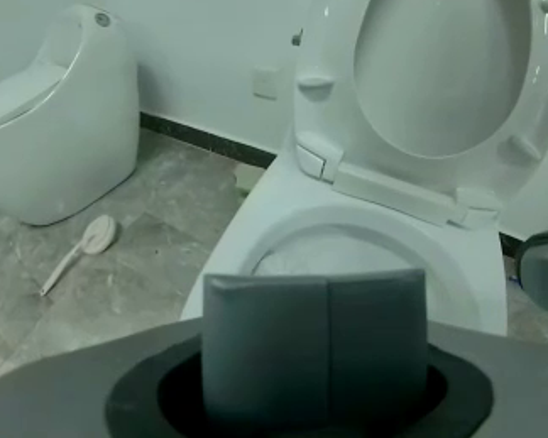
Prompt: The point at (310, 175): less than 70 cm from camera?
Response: yes

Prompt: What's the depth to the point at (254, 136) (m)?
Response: It's about 0.921 m away.

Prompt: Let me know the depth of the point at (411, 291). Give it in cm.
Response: The depth is 8.0 cm.

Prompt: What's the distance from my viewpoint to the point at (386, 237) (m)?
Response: 0.372 m.

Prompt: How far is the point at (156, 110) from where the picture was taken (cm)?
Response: Depth: 107.2 cm.

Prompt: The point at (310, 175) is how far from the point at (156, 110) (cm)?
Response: Somewhere around 101.5 cm.

